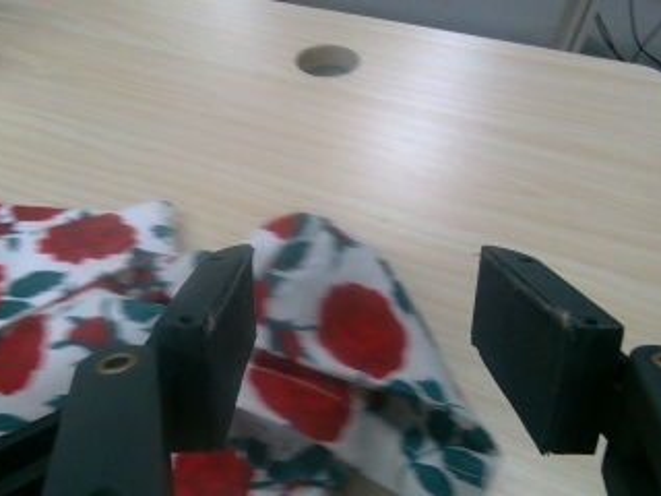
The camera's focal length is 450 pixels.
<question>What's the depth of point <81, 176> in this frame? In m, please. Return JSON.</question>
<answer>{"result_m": 0.266}</answer>
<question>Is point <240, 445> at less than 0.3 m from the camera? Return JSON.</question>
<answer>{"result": true}</answer>
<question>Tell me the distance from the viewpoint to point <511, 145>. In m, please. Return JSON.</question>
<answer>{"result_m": 0.286}</answer>
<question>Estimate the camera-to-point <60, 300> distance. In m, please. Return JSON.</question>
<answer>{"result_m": 0.206}</answer>
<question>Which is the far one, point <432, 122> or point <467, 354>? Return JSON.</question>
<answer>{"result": "point <432, 122>"}</answer>
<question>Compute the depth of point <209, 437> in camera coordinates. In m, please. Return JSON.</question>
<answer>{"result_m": 0.072}</answer>
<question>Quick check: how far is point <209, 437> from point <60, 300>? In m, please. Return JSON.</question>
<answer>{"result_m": 0.170}</answer>
